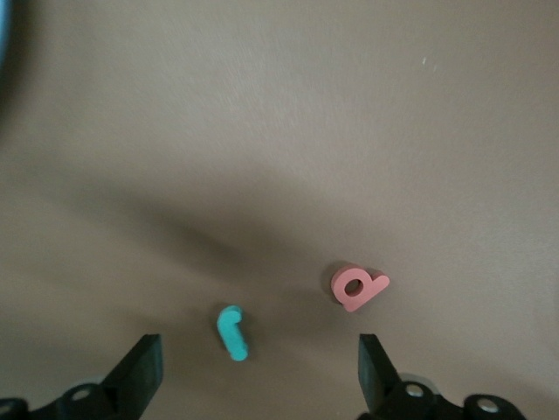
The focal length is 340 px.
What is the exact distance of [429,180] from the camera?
205mm

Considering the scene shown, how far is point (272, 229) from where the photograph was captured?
20.1 cm

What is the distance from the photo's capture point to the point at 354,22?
18.4cm

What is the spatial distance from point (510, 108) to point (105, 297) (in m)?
0.266

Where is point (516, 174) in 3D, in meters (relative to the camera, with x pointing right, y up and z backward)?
(0.146, 0.024, -0.209)

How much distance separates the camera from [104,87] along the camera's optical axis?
178mm

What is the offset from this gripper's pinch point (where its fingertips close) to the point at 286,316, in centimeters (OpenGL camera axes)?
(1.3, -0.2, -4.8)

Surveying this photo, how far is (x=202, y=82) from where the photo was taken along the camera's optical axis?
0.598 feet

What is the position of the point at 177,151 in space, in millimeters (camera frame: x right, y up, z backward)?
(-58, 34, -187)

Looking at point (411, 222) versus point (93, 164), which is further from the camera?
point (411, 222)

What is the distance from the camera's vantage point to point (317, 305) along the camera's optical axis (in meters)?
0.213

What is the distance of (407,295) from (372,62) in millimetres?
143

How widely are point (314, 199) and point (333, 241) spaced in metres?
0.028

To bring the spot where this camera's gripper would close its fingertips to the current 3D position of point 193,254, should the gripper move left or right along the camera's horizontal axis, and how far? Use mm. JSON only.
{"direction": "left", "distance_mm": 42}

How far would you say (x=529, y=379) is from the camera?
0.238 metres

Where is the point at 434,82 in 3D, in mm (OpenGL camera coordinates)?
(88, 76, -194)

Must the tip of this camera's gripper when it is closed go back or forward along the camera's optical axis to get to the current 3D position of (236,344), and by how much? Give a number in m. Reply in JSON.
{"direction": "forward", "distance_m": 0.044}

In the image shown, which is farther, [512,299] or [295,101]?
[512,299]

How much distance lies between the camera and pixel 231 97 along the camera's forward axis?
18.5cm

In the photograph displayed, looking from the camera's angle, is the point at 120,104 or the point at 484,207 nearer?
the point at 120,104

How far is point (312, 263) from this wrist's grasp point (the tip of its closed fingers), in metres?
0.061

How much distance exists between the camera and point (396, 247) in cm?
21.1

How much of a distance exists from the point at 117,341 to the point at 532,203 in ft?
0.895

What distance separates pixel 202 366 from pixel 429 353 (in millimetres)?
151

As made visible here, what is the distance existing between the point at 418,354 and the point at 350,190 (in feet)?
0.403
